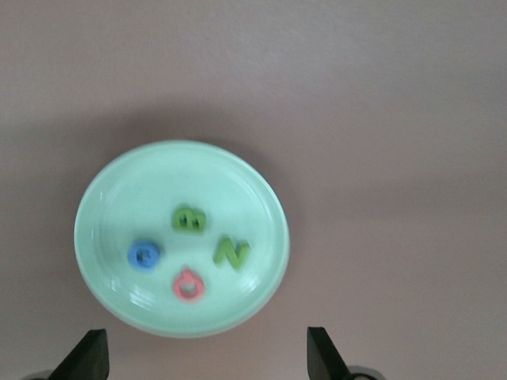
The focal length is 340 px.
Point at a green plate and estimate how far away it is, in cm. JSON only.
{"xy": [181, 237], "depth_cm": 33.7}
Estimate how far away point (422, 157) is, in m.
0.320
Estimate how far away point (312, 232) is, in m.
0.343
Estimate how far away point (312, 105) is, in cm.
30.0
